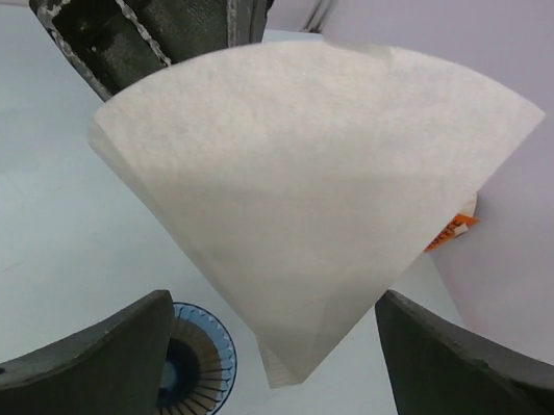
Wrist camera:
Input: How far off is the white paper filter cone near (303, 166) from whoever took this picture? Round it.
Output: 5 inches
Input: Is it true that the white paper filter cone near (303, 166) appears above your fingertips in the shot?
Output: yes
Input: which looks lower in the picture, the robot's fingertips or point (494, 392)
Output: point (494, 392)
